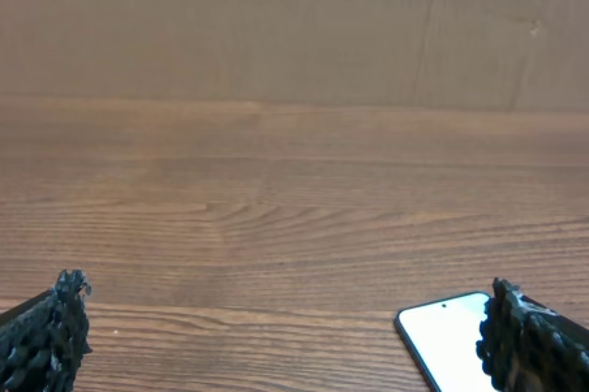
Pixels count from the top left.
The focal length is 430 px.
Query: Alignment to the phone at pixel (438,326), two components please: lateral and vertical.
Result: Right 3.9 inches, down 6.0 inches.
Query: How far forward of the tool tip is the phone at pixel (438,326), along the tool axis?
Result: About 5.3 inches.
